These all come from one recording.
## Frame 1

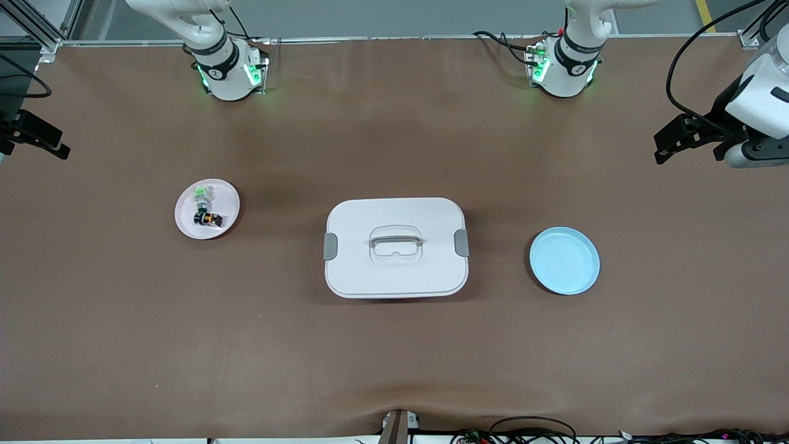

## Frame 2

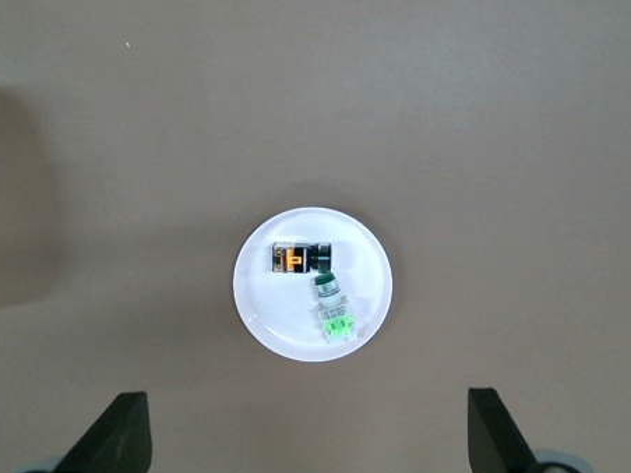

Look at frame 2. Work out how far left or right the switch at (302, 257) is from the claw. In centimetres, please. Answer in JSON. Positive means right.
{"right_cm": -3.1}
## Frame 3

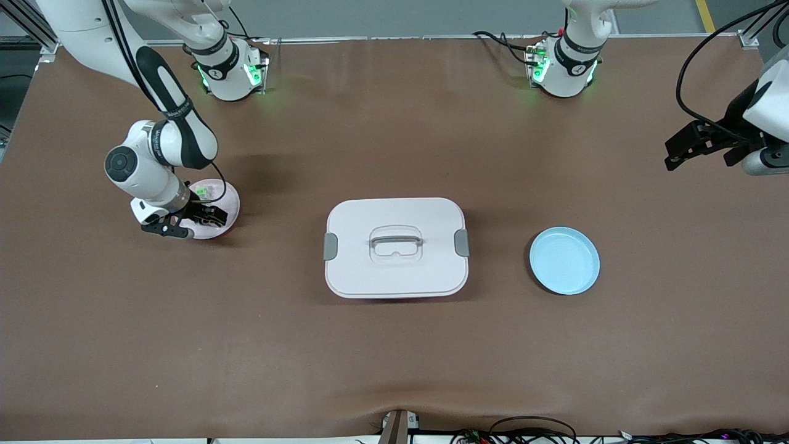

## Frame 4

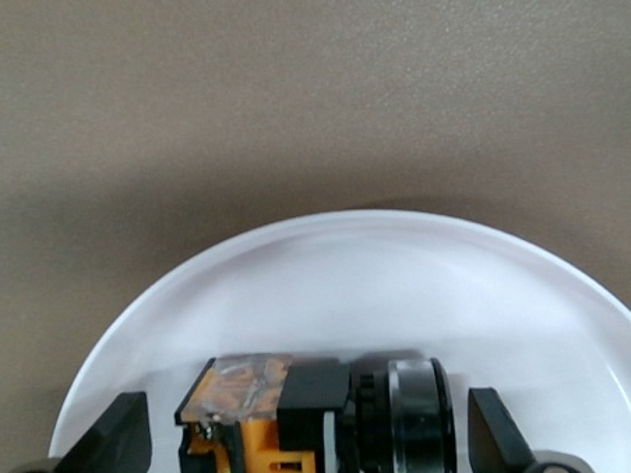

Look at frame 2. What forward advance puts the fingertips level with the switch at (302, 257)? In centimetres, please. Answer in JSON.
{"estimate_cm": 43.9}
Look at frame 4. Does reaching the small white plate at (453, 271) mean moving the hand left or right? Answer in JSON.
{"estimate": "right"}
